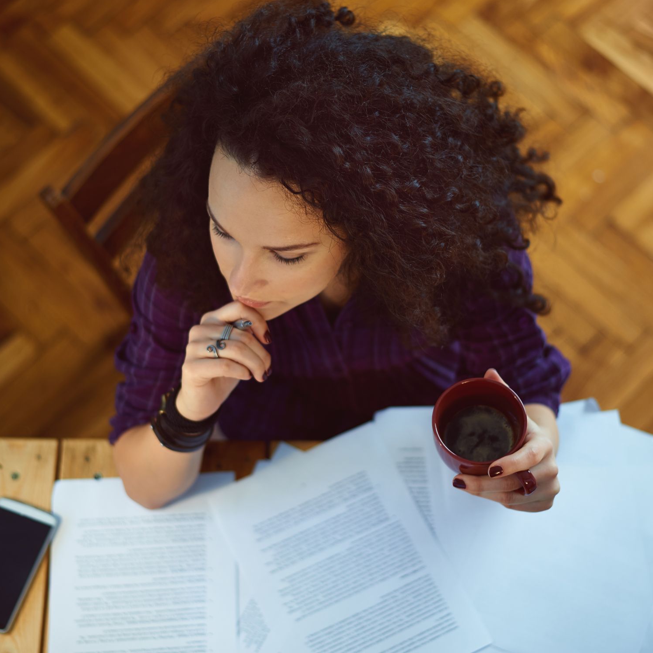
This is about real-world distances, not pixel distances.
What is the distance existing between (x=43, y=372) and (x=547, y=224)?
1561 millimetres

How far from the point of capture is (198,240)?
103cm

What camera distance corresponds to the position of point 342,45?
81 cm

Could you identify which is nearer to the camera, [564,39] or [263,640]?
[263,640]

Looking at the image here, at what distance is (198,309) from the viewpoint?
3.54 feet

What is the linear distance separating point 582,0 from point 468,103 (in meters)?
1.68

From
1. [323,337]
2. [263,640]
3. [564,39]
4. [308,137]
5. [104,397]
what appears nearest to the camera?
[308,137]

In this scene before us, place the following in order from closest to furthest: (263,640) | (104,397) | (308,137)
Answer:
1. (308,137)
2. (263,640)
3. (104,397)

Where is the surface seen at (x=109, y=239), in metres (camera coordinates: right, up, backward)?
(-0.43, 0.17, -1.25)

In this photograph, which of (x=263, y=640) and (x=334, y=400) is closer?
(x=263, y=640)

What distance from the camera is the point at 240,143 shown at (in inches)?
31.5

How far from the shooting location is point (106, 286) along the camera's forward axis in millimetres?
1423

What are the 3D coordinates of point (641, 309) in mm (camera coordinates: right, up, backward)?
(956, 52, -1908)

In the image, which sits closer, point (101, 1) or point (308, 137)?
point (308, 137)

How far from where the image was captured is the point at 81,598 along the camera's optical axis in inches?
38.3

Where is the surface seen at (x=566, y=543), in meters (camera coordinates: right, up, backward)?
(0.38, -0.34, -0.99)

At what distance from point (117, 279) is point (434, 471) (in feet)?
2.55

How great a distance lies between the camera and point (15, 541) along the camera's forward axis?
99cm

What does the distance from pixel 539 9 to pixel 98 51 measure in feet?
5.07

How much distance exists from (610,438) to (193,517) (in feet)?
2.36

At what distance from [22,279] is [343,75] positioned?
1.52 metres

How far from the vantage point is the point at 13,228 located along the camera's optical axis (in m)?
2.00

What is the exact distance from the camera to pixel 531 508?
0.94 m
